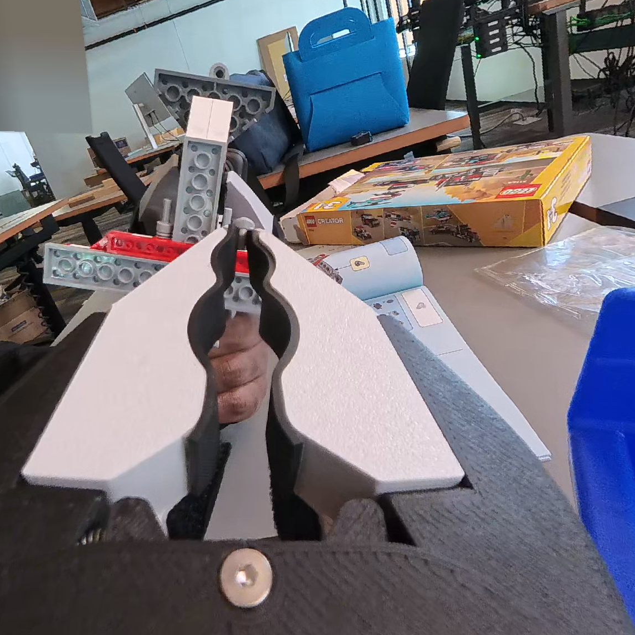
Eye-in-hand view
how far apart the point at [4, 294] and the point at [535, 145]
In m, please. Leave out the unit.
2.942

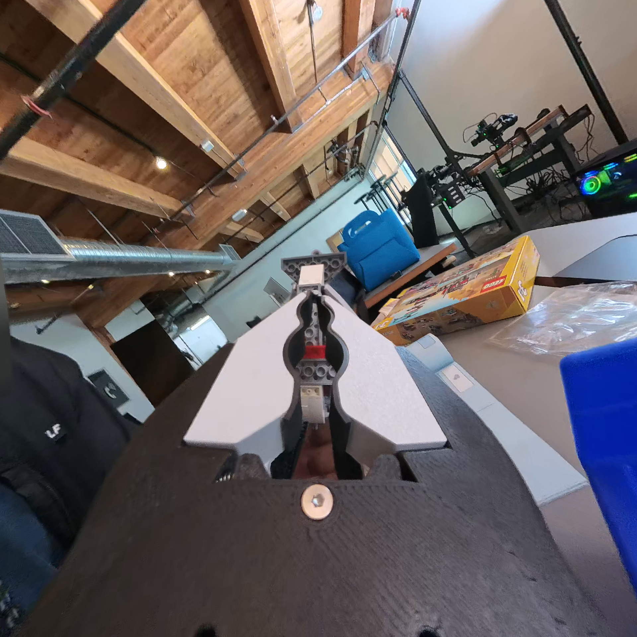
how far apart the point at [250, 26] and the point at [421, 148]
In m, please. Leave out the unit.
3.182

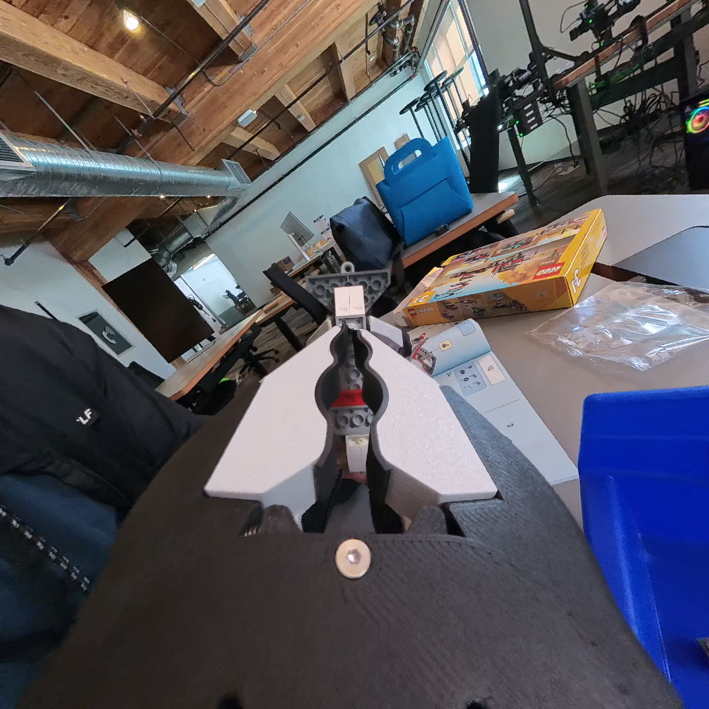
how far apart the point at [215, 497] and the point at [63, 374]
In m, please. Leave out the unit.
0.373

